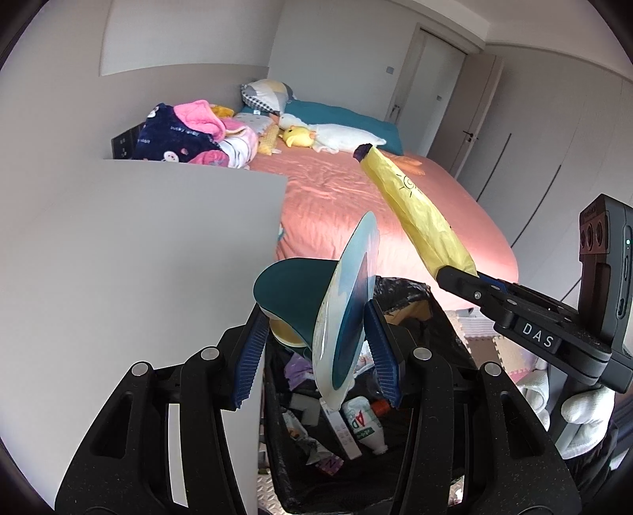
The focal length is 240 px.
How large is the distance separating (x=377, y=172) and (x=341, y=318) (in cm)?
10.7

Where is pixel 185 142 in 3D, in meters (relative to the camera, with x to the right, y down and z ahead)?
(-0.354, -0.292, 0.537)

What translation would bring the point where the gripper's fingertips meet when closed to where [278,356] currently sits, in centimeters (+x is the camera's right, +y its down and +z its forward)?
(-6.8, 14.6, 26.2)

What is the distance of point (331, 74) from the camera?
232.5 cm

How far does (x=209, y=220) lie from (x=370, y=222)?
0.289 metres

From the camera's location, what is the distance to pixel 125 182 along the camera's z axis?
1.160 feet

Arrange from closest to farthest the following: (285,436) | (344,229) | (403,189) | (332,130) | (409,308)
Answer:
(403,189), (285,436), (409,308), (344,229), (332,130)

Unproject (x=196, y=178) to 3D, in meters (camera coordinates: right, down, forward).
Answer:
(-0.231, -0.140, 0.411)

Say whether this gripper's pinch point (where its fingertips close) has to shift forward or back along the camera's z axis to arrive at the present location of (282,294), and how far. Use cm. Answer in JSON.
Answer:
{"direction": "back", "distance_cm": 2.1}

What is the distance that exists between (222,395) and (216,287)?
0.693 ft

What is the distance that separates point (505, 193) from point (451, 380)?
2601 mm

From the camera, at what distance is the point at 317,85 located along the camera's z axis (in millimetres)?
2405

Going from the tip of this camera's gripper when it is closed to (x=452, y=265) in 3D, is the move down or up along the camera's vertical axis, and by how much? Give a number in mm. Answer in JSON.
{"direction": "up", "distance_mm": 25}

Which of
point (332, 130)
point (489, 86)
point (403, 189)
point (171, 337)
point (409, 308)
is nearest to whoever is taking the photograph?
point (403, 189)

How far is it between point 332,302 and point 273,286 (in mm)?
36

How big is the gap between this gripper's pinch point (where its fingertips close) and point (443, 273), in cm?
10.2

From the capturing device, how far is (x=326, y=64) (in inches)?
87.77

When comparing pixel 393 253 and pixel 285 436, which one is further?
pixel 393 253

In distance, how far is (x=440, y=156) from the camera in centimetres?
276.0

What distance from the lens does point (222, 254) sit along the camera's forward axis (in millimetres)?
294

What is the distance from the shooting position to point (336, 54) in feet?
7.024

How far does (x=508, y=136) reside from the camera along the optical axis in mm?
1722

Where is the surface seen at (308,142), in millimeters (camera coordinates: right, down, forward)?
(-59, -706, 1459)

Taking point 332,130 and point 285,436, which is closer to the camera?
point 285,436

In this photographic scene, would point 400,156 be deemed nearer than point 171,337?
No

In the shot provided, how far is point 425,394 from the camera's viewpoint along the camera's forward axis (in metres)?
0.057

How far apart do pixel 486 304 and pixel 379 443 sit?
416 mm
